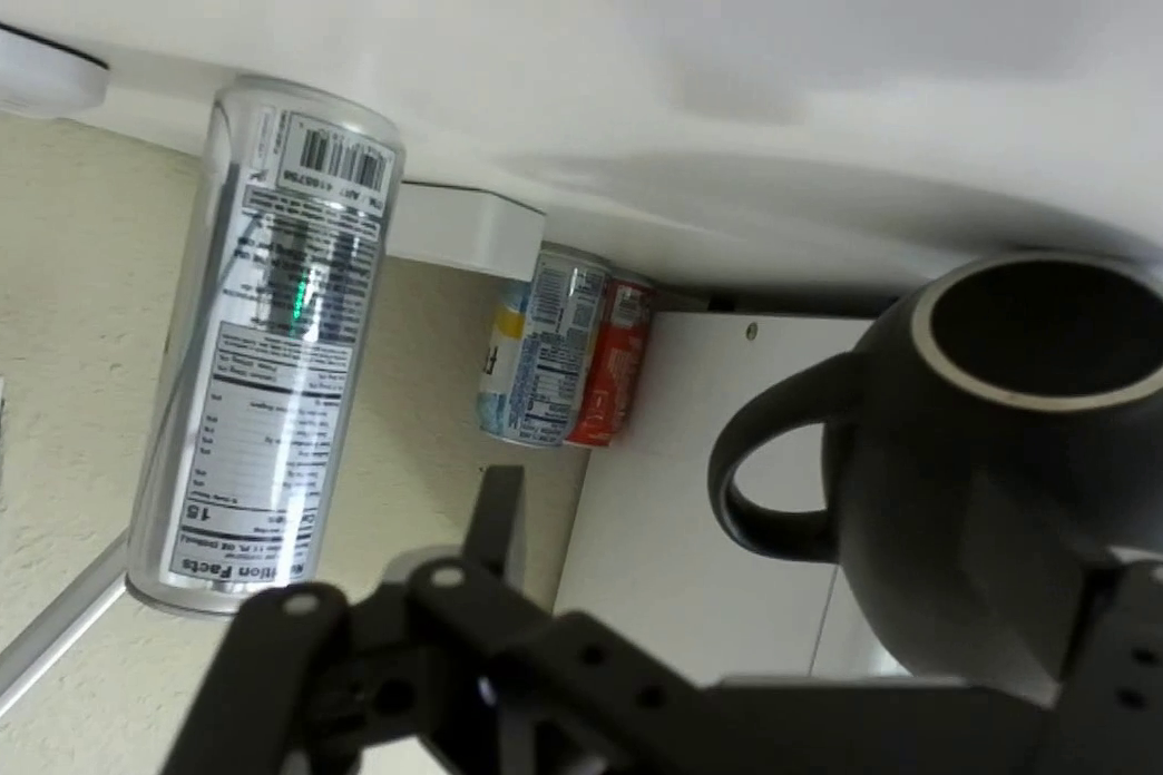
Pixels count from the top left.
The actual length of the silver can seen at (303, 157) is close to 15.1 cm.
